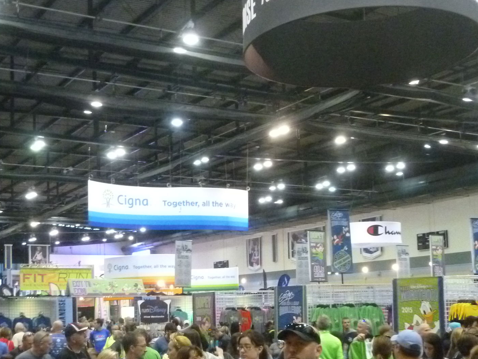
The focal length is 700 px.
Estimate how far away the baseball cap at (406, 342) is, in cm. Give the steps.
Opposite edges: (390, 338), (422, 346)
Actual size ≈ 23.8 cm
Apparent size = √((422 - 390)² + (346 - 338)²) = 33 px
Depth = focal length × actual size / apparent size = 700 × 23.8 / 33 = 504.8 cm
